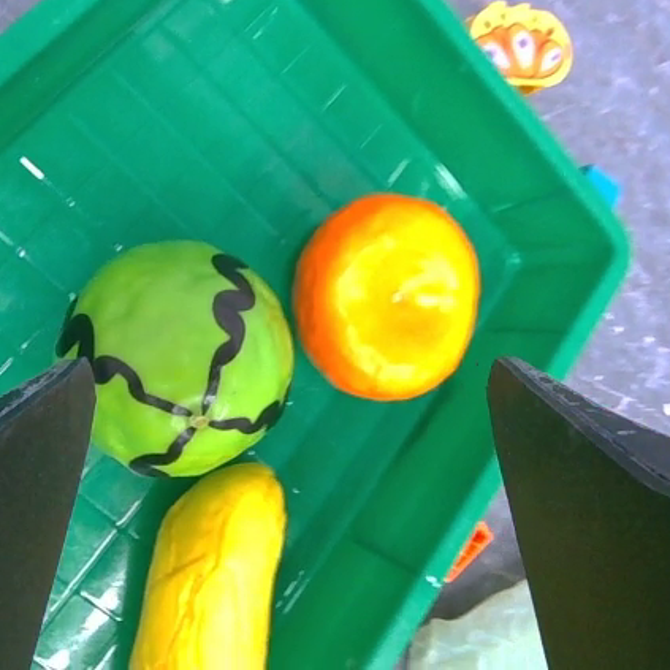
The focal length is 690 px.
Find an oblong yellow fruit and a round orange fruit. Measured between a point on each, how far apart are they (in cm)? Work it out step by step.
Oblong yellow fruit: pixel (220, 534), depth ≈ 24.5 cm
Round orange fruit: pixel (388, 265), depth ≈ 26.4 cm
Gap in the image plane ≈ 11.5 cm
Depth gap = 26.4 − 24.5 = 1.9 cm
Total distance = √(gap in the image plane² + depth gap²) = √(11.5² + 1.9²) = 11.7 cm
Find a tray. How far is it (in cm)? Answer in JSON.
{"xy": [244, 79], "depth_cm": 30.7}
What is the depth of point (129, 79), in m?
0.284
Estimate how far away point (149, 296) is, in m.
0.204
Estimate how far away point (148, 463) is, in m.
0.218
